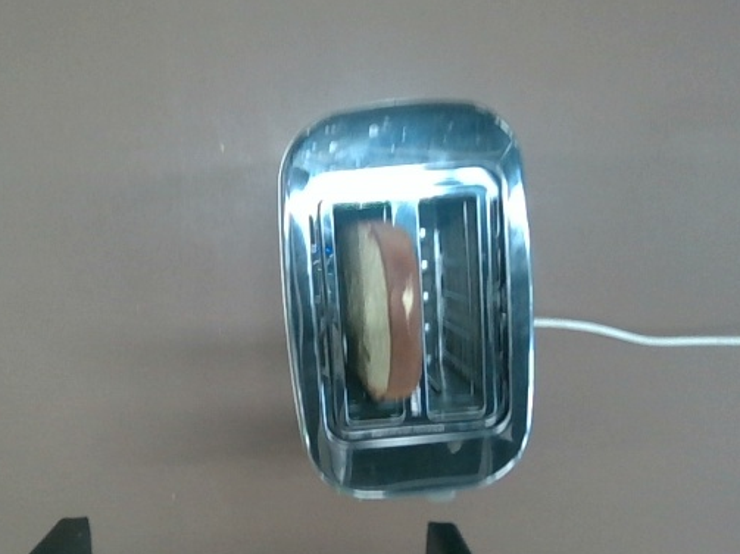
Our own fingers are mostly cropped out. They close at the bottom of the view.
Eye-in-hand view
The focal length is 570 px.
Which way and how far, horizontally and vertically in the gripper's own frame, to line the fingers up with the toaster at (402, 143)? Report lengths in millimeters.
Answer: The alignment correction needed for the toaster at (402, 143) in the end effector's frame is 73 mm right and 150 mm up.
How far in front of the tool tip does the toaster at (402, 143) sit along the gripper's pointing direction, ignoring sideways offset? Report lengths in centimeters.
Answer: The approach-axis offset between the TCP and the toaster at (402, 143) is 19.8 cm.
